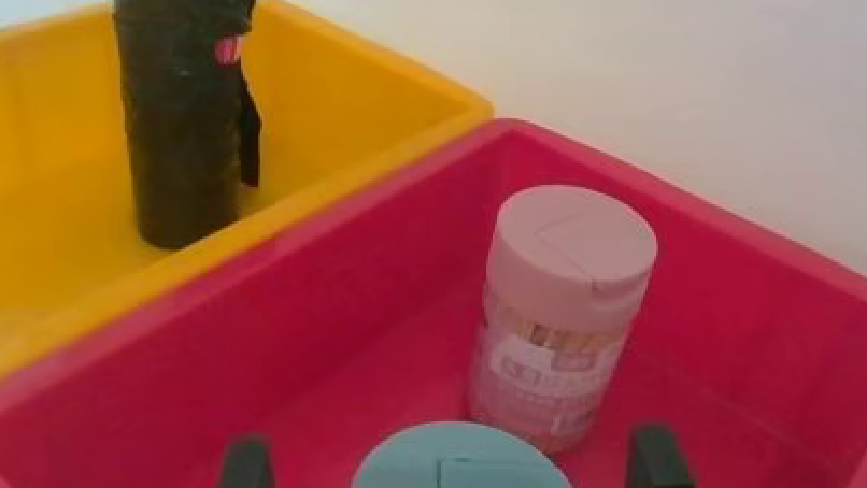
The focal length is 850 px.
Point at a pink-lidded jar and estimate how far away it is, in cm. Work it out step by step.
Position in the image: (573, 252)
Edge pixels: (485, 293), (624, 339)
Span in the image = sqrt((624 - 485)^2 + (339 - 293)^2) = 146 px
Physical span: about 4.4 cm
Depth = focal length * physical span / span in the image = 850 * 4.4 / 146 = 25.6 cm
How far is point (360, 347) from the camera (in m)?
0.309
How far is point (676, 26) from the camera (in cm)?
37.0
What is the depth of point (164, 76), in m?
0.294
